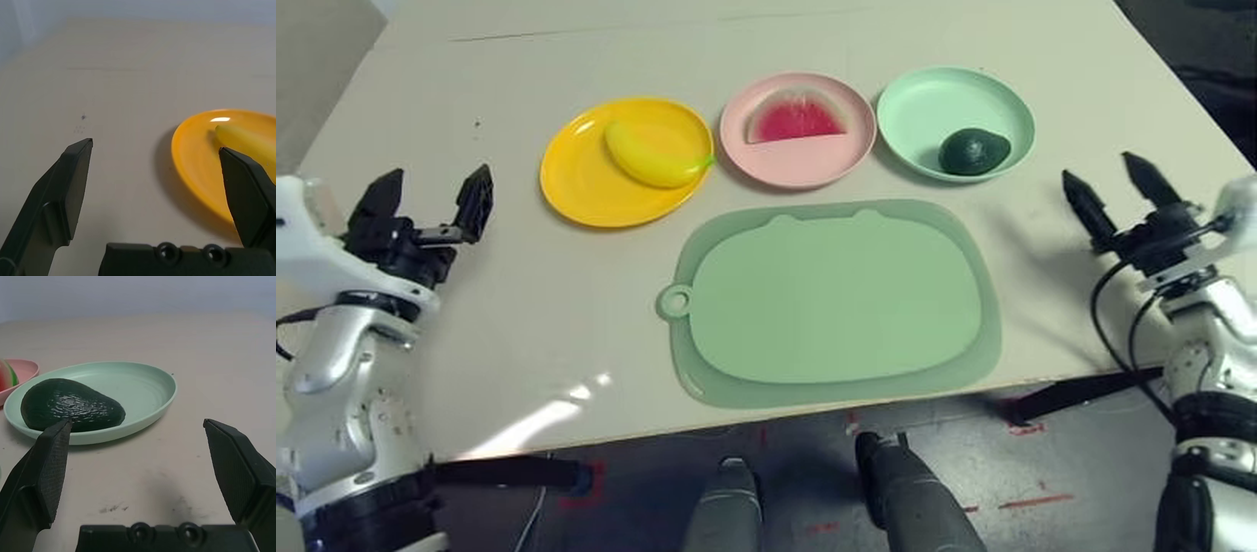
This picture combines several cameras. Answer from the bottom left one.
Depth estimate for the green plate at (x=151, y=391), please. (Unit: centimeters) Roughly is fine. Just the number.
30
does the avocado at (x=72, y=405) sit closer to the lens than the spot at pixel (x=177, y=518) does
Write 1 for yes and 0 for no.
0
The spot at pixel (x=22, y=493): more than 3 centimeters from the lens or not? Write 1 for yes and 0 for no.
1
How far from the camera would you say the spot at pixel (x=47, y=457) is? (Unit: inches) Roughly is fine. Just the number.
3
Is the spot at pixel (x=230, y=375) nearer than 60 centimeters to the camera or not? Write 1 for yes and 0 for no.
1
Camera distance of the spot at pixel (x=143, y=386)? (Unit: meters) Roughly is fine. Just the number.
0.31
